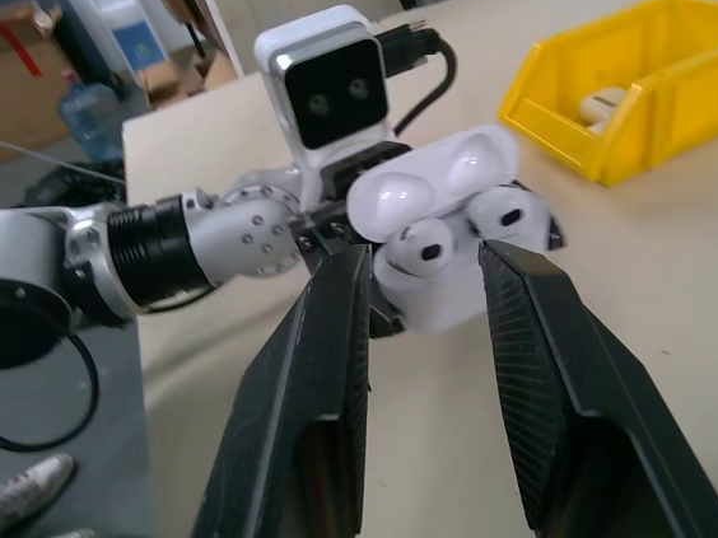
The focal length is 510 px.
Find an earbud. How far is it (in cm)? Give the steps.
Position in the image: (420, 252)
Edge pixels: (397, 270), (449, 227)
Apparent size = √((449 − 397)² + (270 − 227)²) = 67 px
Real size ≈ 2.0 cm
Distance = focal length × real size / apparent size = 510 × 2.0 / 67 = 15.2 cm
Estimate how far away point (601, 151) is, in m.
0.336
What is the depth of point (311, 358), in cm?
6.4
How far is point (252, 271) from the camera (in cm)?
28.0
